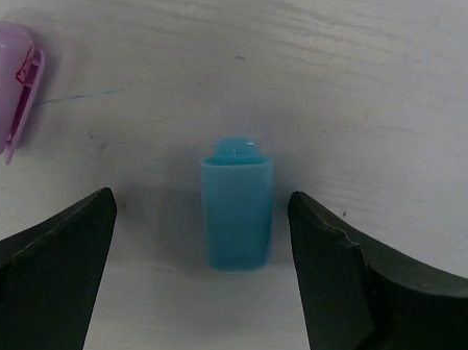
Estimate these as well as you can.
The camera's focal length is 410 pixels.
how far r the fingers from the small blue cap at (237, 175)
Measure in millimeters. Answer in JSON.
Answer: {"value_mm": 25}
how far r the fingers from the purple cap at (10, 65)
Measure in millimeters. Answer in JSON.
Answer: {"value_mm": 76}
